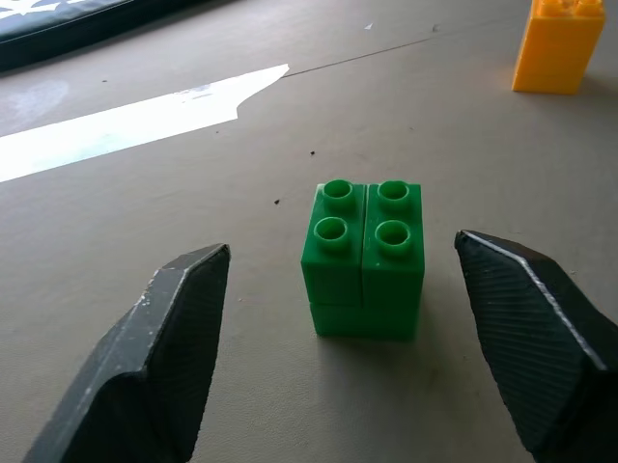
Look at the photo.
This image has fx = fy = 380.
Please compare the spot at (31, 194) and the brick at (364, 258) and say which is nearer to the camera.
The brick at (364, 258).
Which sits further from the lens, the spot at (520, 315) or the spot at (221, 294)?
The spot at (221, 294).
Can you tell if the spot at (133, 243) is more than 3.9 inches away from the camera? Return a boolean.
True
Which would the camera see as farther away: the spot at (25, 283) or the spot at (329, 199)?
The spot at (25, 283).
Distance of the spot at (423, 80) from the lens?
Approx. 9.0 inches.
